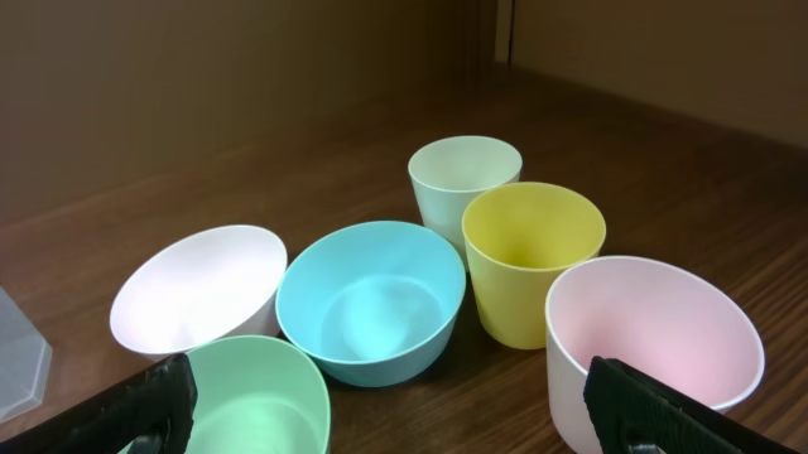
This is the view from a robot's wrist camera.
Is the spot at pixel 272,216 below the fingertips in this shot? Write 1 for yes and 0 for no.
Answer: 0
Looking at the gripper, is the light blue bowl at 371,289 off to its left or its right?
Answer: left
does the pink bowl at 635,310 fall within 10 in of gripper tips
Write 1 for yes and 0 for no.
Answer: 1
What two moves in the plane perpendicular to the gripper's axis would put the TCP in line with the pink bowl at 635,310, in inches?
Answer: right 4.7 in and down 2.1 in
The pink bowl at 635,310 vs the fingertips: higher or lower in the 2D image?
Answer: higher
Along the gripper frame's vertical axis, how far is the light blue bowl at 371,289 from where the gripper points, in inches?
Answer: down 4.1 in
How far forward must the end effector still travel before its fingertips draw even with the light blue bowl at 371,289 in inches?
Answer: 7.6 in
